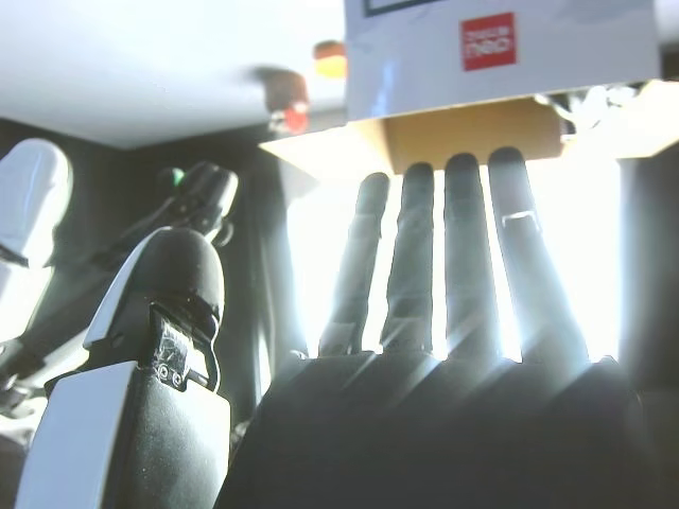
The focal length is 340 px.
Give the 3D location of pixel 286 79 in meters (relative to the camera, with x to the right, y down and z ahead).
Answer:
(-0.088, -0.224, 0.416)

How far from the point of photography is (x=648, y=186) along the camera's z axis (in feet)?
2.04

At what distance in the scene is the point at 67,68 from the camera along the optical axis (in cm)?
38.1

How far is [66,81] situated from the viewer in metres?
0.41

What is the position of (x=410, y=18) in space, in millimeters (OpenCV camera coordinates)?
(25, -123, 172)

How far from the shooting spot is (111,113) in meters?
0.50

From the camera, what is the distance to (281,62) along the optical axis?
382mm

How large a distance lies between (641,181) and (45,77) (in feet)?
3.02

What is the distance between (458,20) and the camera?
0.16m

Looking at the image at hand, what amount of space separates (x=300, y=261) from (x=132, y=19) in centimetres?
48.7

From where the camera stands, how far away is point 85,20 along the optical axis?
0.31 m

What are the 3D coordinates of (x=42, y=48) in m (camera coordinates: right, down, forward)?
(-0.328, -0.224, 0.344)

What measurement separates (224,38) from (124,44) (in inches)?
4.07

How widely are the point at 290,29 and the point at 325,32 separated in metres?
0.03

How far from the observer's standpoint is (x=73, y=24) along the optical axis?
1.022 ft

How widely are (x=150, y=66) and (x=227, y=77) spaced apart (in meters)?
0.08

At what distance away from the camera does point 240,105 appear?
0.48 m
